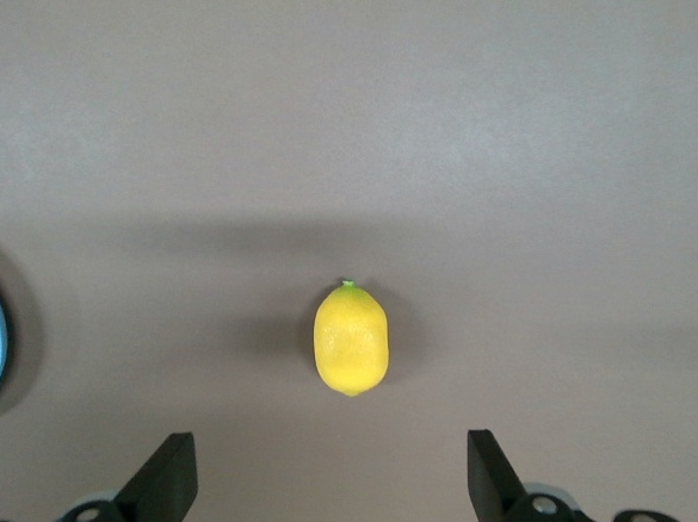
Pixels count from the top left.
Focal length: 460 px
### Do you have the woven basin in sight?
no

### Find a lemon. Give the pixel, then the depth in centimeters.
(351, 341), 34.4 centimetres

